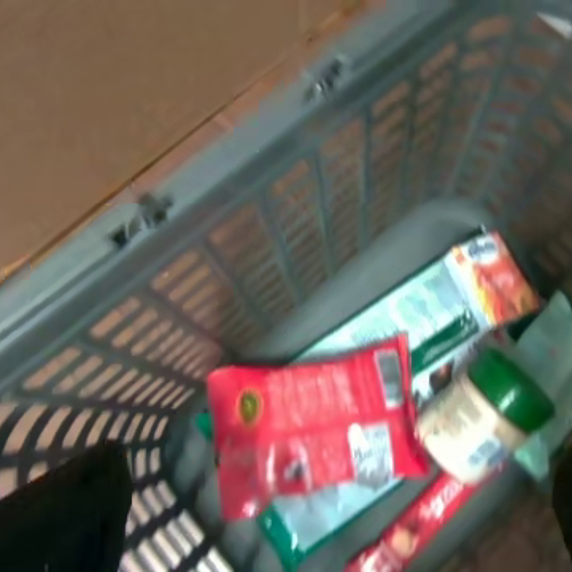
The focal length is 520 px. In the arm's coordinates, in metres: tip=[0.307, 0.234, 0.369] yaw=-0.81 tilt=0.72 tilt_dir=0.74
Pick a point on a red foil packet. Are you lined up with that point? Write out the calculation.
Red foil packet: at (312, 420)
Going straight down, the gripper lands at: (327, 438)
Gap right in the image ≈ -0.012 m
Gap up in the image ≈ 0.014 m
Image right, in the arm's axes = (cos(yaw), sin(yaw)) = (cos(-0.81), sin(-0.81)) = (0.689, -0.724)
Image up, in the arm's axes = (-sin(yaw), cos(yaw)) = (0.724, 0.689)
Move = gap right × image right + gap up × image up = -0.012 × (0.689, -0.724) + 0.014 × (0.724, 0.689) = (0.002, 0.018) m
New position = tip + move = (0.307, 0.234) + (0.002, 0.018) = (0.309, 0.252) m
Length of the move = √(0.002² + 0.018²) = 0.018 m
Lined up (within 0.02 m)? 0.018 < 0.02, so yes
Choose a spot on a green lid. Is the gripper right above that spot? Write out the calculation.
Green lid: at (502, 382)
Going straight down, the gripper lands at: (327, 438)
Gap right in the image ≈ 0.122 m
Gap up in the image ≈ 0.040 m
Image right, in the arm's axes = (cos(yaw), sin(yaw)) = (cos(-0.81), sin(-0.81)) = (0.689, -0.724)
Image up, in the arm's axes = (-sin(yaw), cos(yaw)) = (0.724, 0.689)
Move = gap right × image right + gap up × image up = 0.122 × (0.689, -0.724) + 0.040 × (0.724, 0.689) = (0.113, -0.061) m
New position = tip + move = (0.307, 0.234) + (0.113, -0.061) = (0.420, 0.173) m
Length of the move = √(0.113² + (-0.061)²) = 0.128 m
Lined up (within 0.02 m)? 0.128 ≥ 0.02, so no
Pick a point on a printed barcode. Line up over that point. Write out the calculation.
Printed barcode: at (386, 358)
Going straight down, the gripper lands at: (327, 438)
Gap right in the image ≈ 0.047 m
Gap up in the image ≈ 0.063 m
Image right, in the arm's axes = (cos(yaw), sin(yaw)) = (cos(-0.81), sin(-0.81)) = (0.689, -0.724)
Image up, in the arm's axes = (-sin(yaw), cos(yaw)) = (0.724, 0.689)
Move = gap right × image right + gap up × image up = 0.047 × (0.689, -0.724) + 0.063 × (0.724, 0.689) = (0.078, 0.009) m
New position = tip + move = (0.307, 0.234) + (0.078, 0.009) = (0.385, 0.243) m
Length of the move = √(0.078² + 0.009²) = 0.079 m
Lined up to begin with (within 0.02 m)? 0.079 ≥ 0.02, so no
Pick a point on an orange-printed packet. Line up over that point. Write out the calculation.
Orange-printed packet: at (482, 264)
Going straight down, the gripper lands at: (327, 438)
Gap right in the image ≈ 0.127 m
Gap up in the image ≈ 0.141 m
Image right, in the arm's axes = (cos(yaw), sin(yaw)) = (cos(-0.81), sin(-0.81)) = (0.689, -0.724)
Image up, in the arm's axes = (-sin(yaw), cos(yaw)) = (0.724, 0.689)
Move = gap right × image right + gap up × image up = 0.127 × (0.689, -0.724) + 0.141 × (0.724, 0.689) = (0.190, 0.005) m
New position = tip + move = (0.307, 0.234) + (0.190, 0.005) = (0.497, 0.239) m
Length of the move = √(0.190² + 0.005²) = 0.190 m
Lined up to begin with (within 0.02 m)? 0.190 ≥ 0.02, so no
